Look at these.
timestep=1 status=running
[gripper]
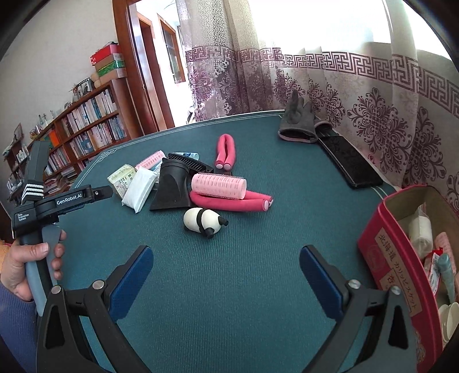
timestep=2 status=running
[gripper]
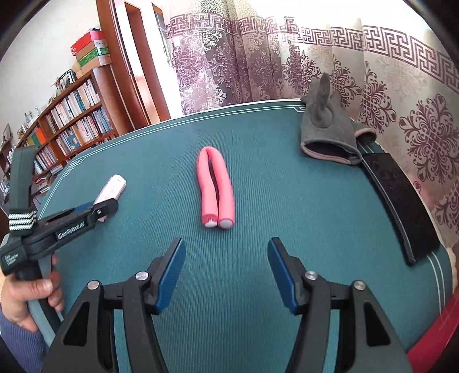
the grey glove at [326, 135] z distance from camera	202 millimeters.
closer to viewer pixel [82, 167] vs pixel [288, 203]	Pixel [288, 203].
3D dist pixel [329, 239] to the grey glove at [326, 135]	145 millimeters.
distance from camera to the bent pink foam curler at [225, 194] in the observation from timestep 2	175 millimeters.
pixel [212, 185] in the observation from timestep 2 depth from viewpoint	191 millimeters.
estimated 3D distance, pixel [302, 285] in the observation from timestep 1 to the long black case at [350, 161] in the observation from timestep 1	246 millimeters.
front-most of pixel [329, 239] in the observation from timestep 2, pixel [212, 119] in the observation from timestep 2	Pixel [329, 239] in the observation from timestep 2.
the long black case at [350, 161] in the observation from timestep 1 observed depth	261 millimeters.
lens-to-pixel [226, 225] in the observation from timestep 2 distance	156 millimeters.
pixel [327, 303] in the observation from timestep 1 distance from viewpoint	64 millimeters.
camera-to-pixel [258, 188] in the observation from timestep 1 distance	262 millimeters.
